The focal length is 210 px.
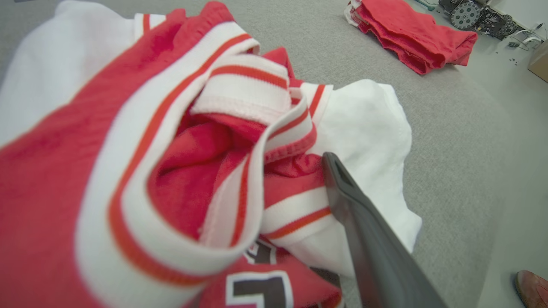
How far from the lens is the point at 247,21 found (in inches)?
9.77

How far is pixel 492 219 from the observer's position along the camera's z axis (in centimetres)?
18.4

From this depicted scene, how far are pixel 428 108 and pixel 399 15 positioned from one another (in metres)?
0.162

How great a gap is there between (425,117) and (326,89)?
0.163 metres

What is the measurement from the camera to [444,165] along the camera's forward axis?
0.634ft

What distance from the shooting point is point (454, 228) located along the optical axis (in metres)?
0.163

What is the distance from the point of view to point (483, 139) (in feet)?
0.785

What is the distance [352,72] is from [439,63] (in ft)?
0.444

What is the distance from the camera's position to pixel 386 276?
5.5cm

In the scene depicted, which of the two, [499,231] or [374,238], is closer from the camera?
[374,238]

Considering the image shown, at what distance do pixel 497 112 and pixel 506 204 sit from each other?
170 mm

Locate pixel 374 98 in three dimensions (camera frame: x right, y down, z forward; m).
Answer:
(0.064, -0.031, 0.133)

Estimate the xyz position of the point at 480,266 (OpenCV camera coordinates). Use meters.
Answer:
(0.164, 0.096, 0.156)

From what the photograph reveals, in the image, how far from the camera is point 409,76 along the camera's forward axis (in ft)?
0.866

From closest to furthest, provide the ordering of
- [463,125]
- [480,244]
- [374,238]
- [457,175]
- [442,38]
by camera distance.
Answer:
[374,238] → [480,244] → [457,175] → [463,125] → [442,38]

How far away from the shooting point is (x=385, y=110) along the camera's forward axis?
0.138 meters

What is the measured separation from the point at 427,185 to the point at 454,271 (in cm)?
6.5

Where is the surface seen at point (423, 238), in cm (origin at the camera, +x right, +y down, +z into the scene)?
(10.9, 6.7, 14.9)

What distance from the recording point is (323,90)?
0.127 metres

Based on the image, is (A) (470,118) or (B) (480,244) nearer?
(B) (480,244)

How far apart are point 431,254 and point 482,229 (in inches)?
2.98

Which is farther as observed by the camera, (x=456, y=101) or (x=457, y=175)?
(x=456, y=101)

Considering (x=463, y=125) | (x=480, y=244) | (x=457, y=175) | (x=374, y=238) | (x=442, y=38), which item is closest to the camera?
(x=374, y=238)
